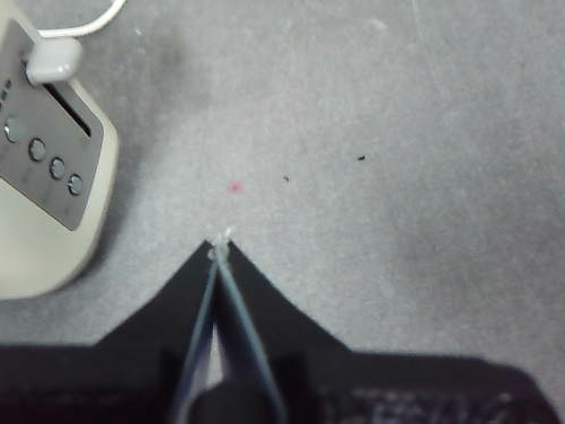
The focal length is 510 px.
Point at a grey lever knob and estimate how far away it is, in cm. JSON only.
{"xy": [54, 59], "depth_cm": 28.0}
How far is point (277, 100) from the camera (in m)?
0.388
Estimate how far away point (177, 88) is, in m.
0.425
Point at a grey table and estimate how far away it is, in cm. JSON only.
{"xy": [399, 85], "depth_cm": 36.4}
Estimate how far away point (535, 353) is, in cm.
25.8
